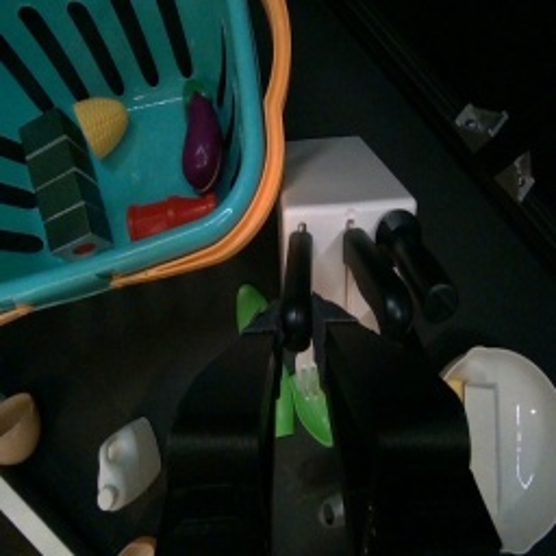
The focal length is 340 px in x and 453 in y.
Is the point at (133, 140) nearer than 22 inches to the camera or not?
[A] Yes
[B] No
[A]
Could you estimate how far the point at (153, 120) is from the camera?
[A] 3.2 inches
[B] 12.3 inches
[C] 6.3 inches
[B]
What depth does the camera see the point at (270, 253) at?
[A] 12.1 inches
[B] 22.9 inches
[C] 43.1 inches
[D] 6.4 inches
[A]
